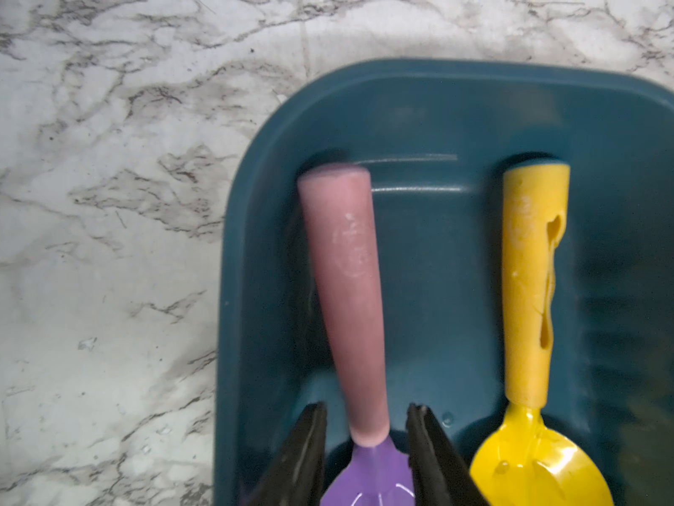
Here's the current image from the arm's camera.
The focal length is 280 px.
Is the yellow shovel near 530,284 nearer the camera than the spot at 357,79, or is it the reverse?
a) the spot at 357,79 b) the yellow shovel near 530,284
a

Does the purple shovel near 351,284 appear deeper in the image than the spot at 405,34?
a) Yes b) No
b

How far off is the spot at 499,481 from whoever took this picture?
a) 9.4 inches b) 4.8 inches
b

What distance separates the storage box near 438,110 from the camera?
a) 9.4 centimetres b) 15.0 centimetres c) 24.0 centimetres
a

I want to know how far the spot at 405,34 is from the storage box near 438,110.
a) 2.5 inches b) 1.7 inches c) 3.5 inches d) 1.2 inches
c

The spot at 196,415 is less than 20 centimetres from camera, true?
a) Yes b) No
a

